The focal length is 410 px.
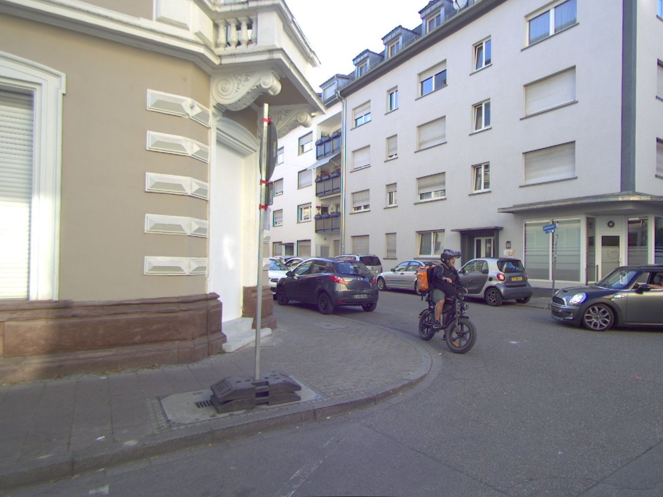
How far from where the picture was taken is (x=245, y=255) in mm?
7882

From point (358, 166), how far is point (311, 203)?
271 inches

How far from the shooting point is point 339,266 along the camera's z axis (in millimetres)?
12031

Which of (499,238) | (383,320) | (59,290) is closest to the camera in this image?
(59,290)

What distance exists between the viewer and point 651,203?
542 inches

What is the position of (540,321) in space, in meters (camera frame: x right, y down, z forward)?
(4.85, 1.62, 9.17)

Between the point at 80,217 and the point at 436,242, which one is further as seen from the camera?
the point at 436,242

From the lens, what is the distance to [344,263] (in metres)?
12.2

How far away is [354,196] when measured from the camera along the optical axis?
1071 inches

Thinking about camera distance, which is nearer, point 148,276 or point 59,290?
point 59,290

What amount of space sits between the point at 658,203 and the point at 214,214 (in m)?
15.5

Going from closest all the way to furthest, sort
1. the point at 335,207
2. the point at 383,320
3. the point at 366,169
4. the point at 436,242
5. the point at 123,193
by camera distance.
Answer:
the point at 123,193
the point at 383,320
the point at 436,242
the point at 366,169
the point at 335,207

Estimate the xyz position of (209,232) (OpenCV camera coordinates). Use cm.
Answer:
(-200, -26, 686)

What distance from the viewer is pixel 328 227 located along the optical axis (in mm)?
29945

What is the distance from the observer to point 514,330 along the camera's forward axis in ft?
26.7

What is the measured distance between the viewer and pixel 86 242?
531 cm

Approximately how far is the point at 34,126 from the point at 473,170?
17320 millimetres

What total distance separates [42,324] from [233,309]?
3.16 meters

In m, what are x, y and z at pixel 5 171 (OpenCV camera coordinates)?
(-3.90, -0.88, 5.15)

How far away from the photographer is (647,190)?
1372cm

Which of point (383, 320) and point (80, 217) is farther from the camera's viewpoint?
point (383, 320)

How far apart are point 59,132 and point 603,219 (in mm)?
16398

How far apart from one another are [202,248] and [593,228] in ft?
47.4
